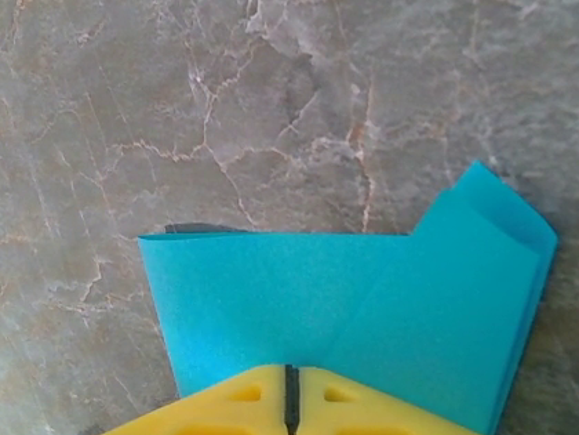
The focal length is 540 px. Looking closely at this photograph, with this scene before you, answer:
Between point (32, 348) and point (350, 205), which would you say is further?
point (32, 348)

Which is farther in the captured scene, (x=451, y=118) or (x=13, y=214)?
(x=13, y=214)

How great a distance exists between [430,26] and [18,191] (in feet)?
0.443

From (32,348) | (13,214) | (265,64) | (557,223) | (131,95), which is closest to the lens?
(557,223)

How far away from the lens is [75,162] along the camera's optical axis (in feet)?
0.420

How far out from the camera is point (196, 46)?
89 millimetres

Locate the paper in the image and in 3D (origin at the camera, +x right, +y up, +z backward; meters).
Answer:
(334, 304), at (0.007, -0.013, -0.080)

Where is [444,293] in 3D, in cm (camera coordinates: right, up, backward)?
(2.0, -1.0, -6.8)

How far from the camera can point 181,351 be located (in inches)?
4.44

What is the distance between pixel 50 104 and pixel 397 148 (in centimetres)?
9.5

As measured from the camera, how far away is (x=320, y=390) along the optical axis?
8.0cm

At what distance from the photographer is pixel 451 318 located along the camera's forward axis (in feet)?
0.227

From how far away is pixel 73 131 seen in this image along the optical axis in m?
0.124

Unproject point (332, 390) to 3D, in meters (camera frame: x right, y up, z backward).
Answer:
(0.006, -0.025, -0.081)

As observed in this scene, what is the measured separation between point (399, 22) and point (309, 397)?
0.052m

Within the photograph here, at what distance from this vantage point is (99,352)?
0.149 m

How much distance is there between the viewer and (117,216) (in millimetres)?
122

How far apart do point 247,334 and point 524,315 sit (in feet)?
0.159
